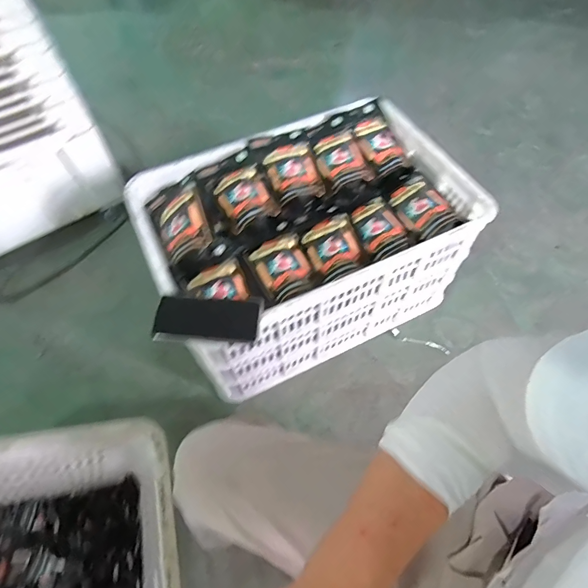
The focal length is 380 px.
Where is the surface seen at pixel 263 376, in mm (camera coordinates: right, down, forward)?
(-66, 178, 833)

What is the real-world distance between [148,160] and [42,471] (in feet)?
3.75

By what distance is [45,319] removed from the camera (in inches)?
38.64

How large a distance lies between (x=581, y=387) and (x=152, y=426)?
47.5cm

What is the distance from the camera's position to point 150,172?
0.78 metres

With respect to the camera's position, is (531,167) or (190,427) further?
(531,167)

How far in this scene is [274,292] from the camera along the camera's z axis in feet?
2.18

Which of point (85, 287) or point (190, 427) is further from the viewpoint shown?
point (85, 287)

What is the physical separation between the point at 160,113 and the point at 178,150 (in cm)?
13.5

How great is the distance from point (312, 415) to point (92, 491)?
420 millimetres

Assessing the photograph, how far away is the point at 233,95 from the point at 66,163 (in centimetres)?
94.5

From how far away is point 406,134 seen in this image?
32.97 inches

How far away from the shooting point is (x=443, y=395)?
10.90 inches

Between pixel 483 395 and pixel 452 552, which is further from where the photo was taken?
pixel 452 552

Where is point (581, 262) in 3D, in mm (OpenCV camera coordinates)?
(740, -82, 989)

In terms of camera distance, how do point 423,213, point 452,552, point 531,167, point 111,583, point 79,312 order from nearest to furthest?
point 452,552, point 111,583, point 423,213, point 79,312, point 531,167

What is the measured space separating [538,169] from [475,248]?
0.39 m

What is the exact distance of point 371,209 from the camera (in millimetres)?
744

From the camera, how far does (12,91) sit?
2.578 feet

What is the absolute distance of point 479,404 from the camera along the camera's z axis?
268mm

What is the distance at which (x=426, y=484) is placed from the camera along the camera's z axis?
0.26m

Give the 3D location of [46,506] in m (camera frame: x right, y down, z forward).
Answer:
(-0.385, 0.332, 0.600)

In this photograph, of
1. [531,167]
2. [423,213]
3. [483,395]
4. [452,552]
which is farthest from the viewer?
[531,167]
